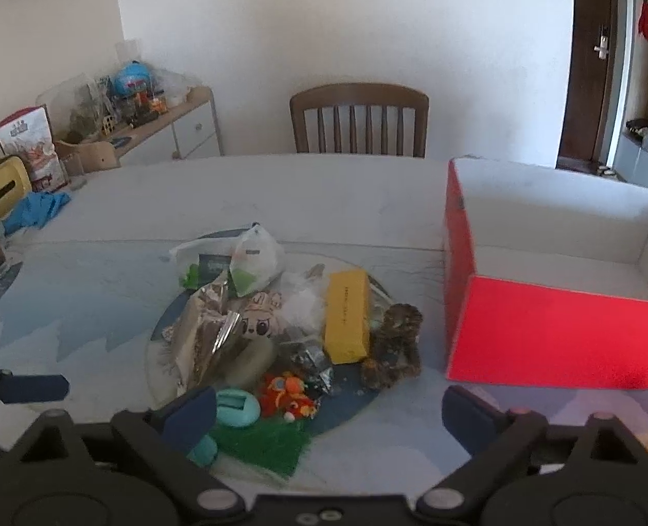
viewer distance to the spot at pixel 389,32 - 108.3 cm
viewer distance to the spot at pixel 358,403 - 28.5 cm
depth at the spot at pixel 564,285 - 37.0 cm
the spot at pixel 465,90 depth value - 115.4 cm
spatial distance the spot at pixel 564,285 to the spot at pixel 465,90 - 101.9 cm
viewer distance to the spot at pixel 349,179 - 61.2 cm
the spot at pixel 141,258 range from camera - 48.3 cm
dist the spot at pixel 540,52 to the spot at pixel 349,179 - 98.4 cm
